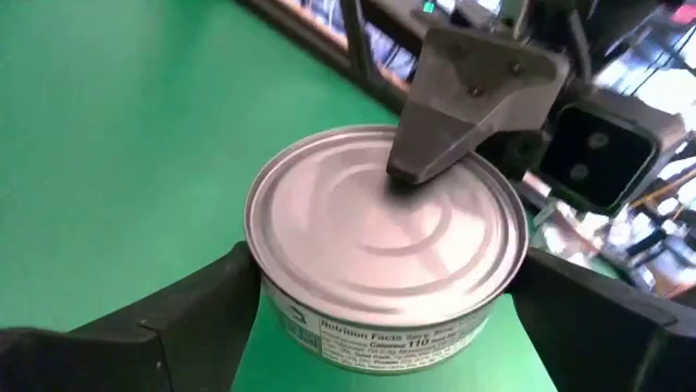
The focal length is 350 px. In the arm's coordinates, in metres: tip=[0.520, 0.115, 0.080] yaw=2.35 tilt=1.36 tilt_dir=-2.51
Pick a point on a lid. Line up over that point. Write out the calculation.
Lid: pixel (348, 218)
Where the gripper would land: (386, 256)
Error right in the image ≈ -0.018 m
Error up in the image ≈ 0.001 m
Image right, in the arm's axes = (cos(yaw), sin(yaw)) = (cos(2.35), sin(2.35)) = (-0.703, 0.711)
Image up, in the arm's axes = (-sin(yaw), cos(yaw)) = (-0.711, -0.703)
Move = error right × image right + error up × image up = -0.018 × (-0.703, 0.711) + 0.001 × (-0.711, -0.703) = (0.012, -0.014) m
New position = tip + move = (0.520, 0.115) + (0.012, -0.014) = (0.532, 0.101) m
Distance to move = √(0.012² + (-0.014)²) = 0.018 m
Already lined up (within 0.02 m)? 0.018 < 0.02, so yes
